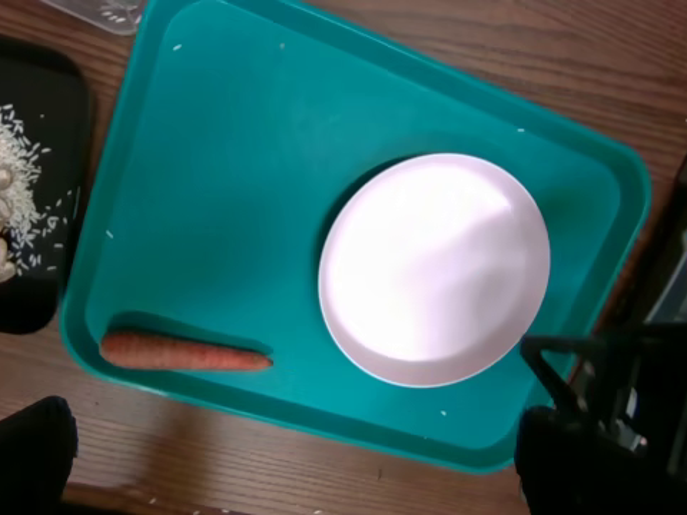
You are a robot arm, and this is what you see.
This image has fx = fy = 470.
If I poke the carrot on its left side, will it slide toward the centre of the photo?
Yes.

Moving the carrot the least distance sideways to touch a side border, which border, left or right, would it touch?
Left.

